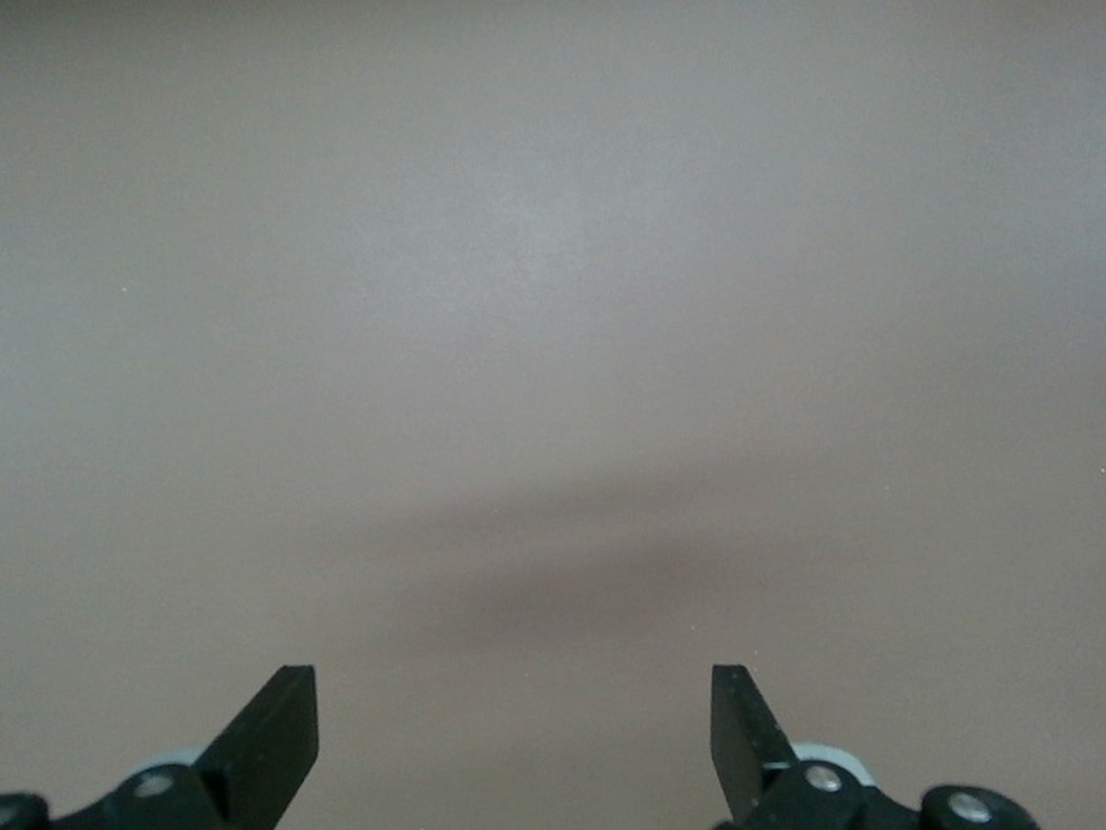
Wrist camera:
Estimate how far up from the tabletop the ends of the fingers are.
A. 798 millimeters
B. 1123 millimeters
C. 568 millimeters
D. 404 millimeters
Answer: D. 404 millimeters
